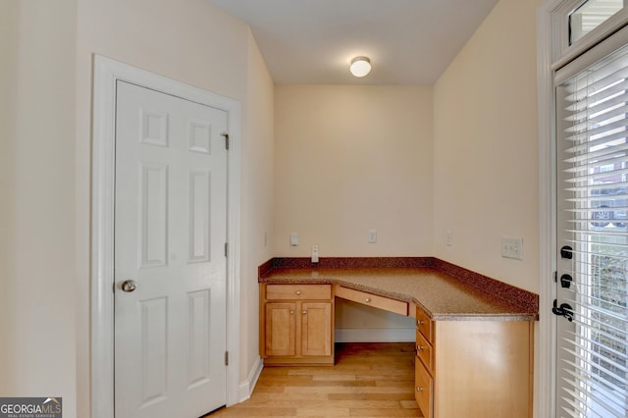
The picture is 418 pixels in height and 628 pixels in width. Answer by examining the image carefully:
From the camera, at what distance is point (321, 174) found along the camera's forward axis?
2836mm

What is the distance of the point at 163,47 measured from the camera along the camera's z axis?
5.30 ft

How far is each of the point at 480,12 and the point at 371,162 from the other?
4.64 feet

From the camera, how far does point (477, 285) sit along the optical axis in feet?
6.36

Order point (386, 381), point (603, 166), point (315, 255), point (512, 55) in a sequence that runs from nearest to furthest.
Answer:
point (603, 166)
point (512, 55)
point (386, 381)
point (315, 255)

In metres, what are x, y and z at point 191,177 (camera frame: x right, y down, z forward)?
(-0.78, -0.20, 1.72)

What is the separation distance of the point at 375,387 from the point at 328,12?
9.11 ft

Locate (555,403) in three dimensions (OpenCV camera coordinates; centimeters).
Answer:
(118, 95, 131)

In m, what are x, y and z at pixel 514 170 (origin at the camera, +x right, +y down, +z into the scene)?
(1.18, -0.23, 1.58)

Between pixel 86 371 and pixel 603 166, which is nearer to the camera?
pixel 603 166

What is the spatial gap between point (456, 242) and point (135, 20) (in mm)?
2720

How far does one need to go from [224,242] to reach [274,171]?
3.86ft

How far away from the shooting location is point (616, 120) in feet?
3.53

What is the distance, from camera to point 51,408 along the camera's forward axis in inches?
24.3

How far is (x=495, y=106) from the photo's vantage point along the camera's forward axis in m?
1.79

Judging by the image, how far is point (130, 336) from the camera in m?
1.50

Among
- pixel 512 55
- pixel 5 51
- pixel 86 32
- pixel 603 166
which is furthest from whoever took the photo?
pixel 512 55

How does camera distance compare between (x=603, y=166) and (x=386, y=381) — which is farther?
(x=386, y=381)

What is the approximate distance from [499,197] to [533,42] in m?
0.87

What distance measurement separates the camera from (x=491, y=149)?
5.98 feet

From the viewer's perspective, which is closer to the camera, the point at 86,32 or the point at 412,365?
the point at 86,32

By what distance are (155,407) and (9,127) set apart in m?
1.73

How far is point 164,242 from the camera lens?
63.7 inches
